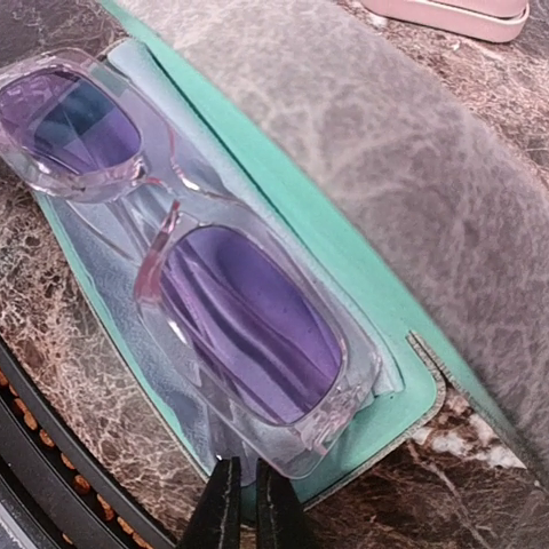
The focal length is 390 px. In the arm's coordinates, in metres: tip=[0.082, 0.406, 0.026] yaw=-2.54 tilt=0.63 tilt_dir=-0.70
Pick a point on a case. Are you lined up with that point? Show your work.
Case: pixel (440, 206)
Where the gripper would land if lowered straight down: (248, 474)
Offset right in the image ~ 0.030 m
Offset up in the image ~ 0.047 m
Image right, in the arm's axes = (cos(yaw), sin(yaw)) = (cos(-2.54), sin(-2.54)) = (-0.824, -0.566)
Image up, in the arm's axes = (-sin(yaw), cos(yaw)) = (0.566, -0.824)
Move = offset right * image right + offset up * image up = 0.030 * (-0.824, -0.566) + 0.047 * (0.566, -0.824) = (0.002, -0.056) m
Goal = tip + move = (0.082, 0.406) + (0.002, -0.056) = (0.084, 0.350) m
Length of the move = sqrt(0.002**2 + (-0.056)**2) = 0.056 m
Lined up (within 0.02 m)? 0.056 >= 0.02, so no
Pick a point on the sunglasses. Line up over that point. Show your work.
Sunglasses: pixel (235, 309)
Where the gripper would land if lowered straight down: (248, 474)
Offset right in the image ~ -0.001 m
Offset up in the image ~ 0.043 m
Image right, in the arm's axes = (cos(yaw), sin(yaw)) = (cos(-2.54), sin(-2.54)) = (-0.824, -0.566)
Image up, in the arm's axes = (-sin(yaw), cos(yaw)) = (0.566, -0.824)
Move = offset right * image right + offset up * image up = -0.001 * (-0.824, -0.566) + 0.043 * (0.566, -0.824) = (0.025, -0.035) m
Goal = tip + move = (0.082, 0.406) + (0.025, -0.035) = (0.107, 0.371) m
Length of the move = sqrt(0.025**2 + (-0.035)**2) = 0.043 m
Already lined up (within 0.02 m)? 0.043 >= 0.02, so no
